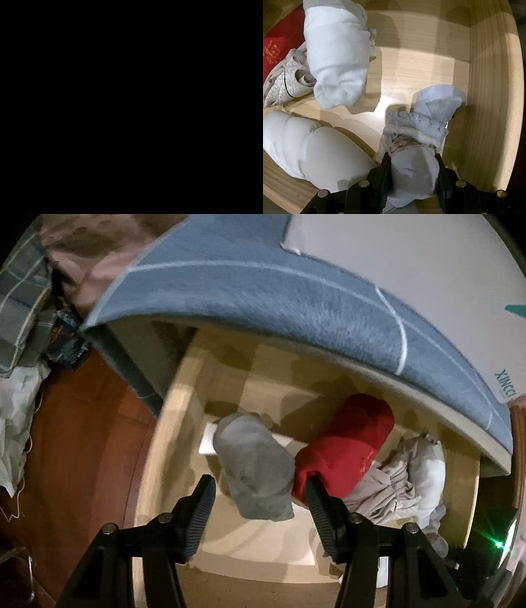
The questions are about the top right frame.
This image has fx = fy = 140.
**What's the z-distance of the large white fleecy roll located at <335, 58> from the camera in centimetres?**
about 8.6 centimetres

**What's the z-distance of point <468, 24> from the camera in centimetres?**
about 14.5 centimetres

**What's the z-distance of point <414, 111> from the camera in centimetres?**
about 12.5 centimetres

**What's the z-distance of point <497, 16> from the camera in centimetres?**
about 8.2 centimetres

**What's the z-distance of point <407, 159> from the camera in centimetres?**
about 9.0 centimetres

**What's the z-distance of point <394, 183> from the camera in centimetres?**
about 8.7 centimetres

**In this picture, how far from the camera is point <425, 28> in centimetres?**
about 14.6 centimetres

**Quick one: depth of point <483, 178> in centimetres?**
about 8.4 centimetres

